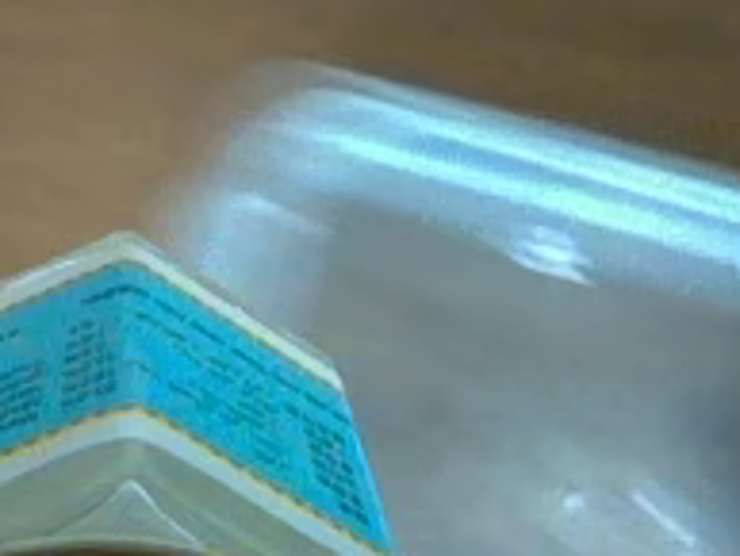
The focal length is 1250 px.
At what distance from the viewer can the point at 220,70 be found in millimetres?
320

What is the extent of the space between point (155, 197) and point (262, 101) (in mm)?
38

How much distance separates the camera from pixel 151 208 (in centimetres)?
31.4

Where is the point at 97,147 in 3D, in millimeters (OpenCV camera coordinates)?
(-69, -33, 309)

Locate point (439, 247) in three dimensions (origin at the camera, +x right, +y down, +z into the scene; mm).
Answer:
(17, -8, 342)

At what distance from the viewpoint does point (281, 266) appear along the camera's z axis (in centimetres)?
32.7

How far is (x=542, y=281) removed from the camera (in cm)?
35.3

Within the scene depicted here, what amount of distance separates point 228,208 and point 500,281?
78 millimetres

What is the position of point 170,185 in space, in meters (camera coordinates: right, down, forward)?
(-0.051, -0.023, 0.316)

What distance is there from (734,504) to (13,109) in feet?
0.74

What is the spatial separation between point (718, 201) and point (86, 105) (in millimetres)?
179

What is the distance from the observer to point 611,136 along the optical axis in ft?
1.18

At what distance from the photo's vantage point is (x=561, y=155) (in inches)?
13.96

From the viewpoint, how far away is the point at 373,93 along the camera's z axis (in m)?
0.33

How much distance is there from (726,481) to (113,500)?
32.0cm

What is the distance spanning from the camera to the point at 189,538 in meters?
0.07

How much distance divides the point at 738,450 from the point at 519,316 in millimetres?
75

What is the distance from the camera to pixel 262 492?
0.09 meters
